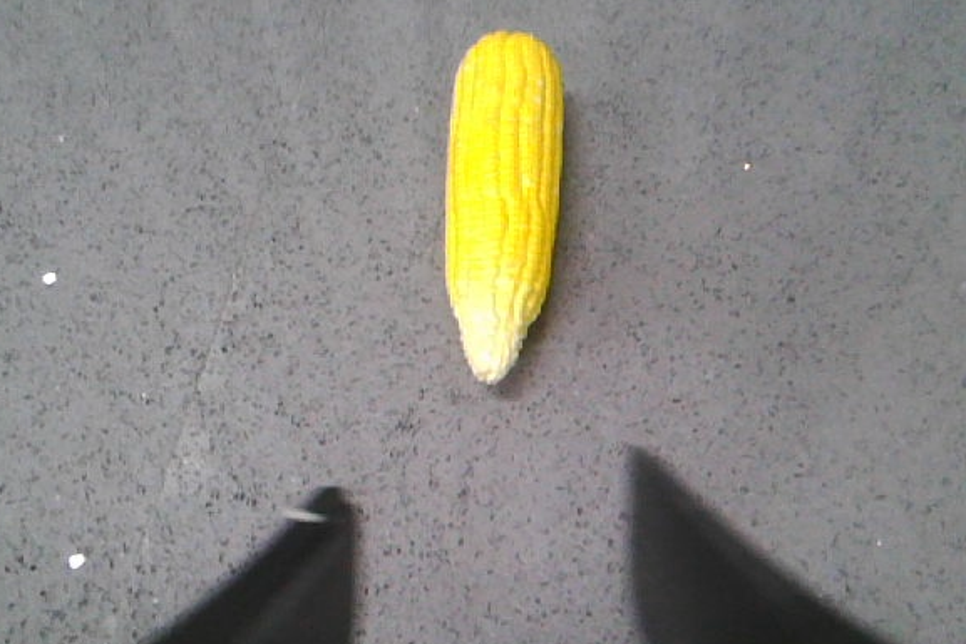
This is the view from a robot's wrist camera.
**Question:** Give the depth of the corn relative to the camera. Give it in cm.
**Answer:** about 33.3 centimeters

**Question:** Tell me how wide the corn is. Give it in cm.
**Answer:** about 4.6 centimeters

